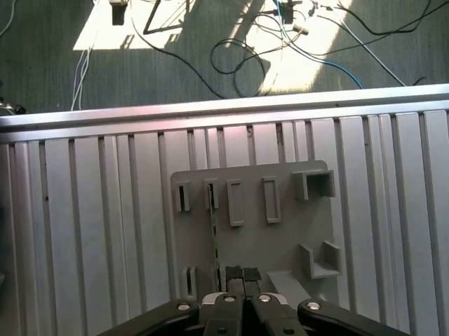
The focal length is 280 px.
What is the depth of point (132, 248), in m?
0.365
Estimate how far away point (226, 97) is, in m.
1.219
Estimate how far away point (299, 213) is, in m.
0.363
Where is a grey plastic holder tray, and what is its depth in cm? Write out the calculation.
Location: (271, 209)
Opposite edges: (175, 243), (332, 230)
Size in pixels = sqrt((332 - 175)^2 + (243 - 230)^2) = 158 px
Actual size ≈ 20.5 cm
Distance from the camera = focal length * actual size / size in pixels = 280 * 20.5 / 158 = 36.3 cm
